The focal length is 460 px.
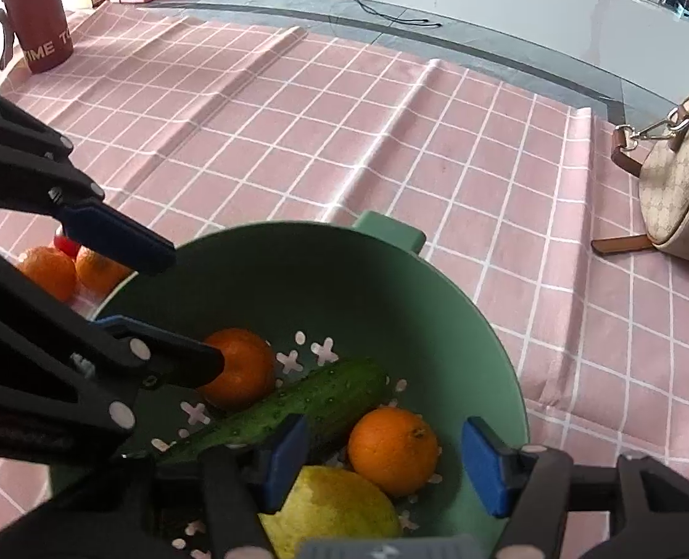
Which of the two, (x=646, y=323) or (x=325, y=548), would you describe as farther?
(x=646, y=323)

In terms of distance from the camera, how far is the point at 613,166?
0.366 metres

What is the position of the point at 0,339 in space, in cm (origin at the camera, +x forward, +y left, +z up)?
(7.2, 6.9, -1.0)

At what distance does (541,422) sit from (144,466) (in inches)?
8.61

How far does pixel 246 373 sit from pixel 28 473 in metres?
0.160

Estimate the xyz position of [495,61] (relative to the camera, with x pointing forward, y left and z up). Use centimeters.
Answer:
(124.0, -44.1, 67.3)

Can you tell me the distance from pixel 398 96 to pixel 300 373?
0.282 m

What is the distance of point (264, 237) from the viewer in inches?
8.39

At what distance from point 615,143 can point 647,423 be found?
0.664ft

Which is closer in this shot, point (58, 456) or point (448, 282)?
point (58, 456)

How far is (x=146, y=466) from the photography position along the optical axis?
0.273ft

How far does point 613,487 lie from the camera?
0.231 feet

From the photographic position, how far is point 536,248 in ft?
1.012

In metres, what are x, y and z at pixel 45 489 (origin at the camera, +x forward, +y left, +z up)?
(0.207, 0.177, -0.116)

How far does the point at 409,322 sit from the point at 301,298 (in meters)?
0.058

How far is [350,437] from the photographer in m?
0.205

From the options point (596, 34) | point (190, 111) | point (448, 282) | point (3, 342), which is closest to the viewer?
point (3, 342)

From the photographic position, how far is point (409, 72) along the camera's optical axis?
0.435m

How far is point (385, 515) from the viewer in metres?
0.168

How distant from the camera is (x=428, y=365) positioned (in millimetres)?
220

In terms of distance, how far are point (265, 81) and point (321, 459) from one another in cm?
35.8

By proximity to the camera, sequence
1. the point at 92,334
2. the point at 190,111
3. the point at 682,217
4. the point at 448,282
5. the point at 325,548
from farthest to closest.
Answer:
the point at 190,111
the point at 682,217
the point at 448,282
the point at 92,334
the point at 325,548
